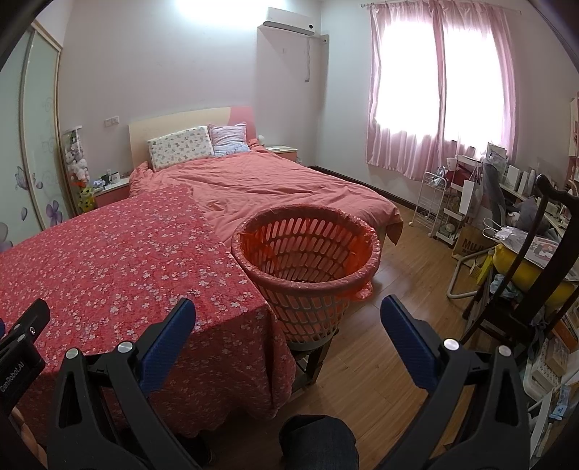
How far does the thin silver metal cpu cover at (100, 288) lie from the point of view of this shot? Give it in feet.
I can't find the thin silver metal cpu cover in this picture.
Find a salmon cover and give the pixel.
(275, 184)
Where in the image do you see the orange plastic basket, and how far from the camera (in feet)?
(308, 260), 1.8 ft
